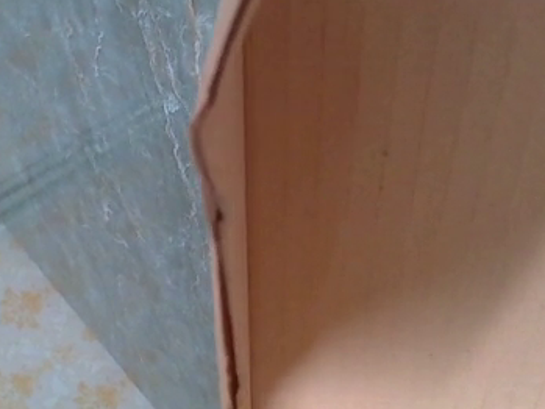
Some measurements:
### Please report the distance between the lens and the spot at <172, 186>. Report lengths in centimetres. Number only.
28.1

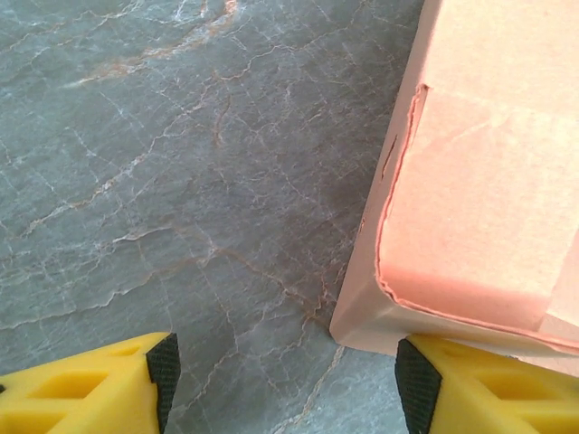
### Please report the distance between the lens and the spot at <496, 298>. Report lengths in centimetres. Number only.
7.1

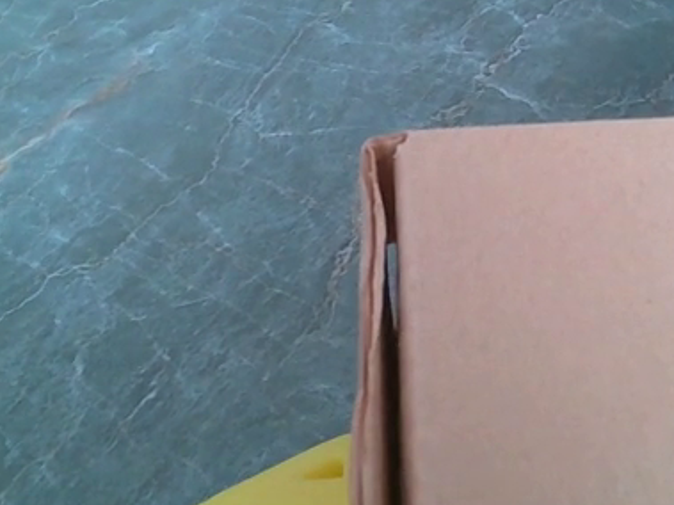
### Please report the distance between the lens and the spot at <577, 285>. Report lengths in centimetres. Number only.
5.2

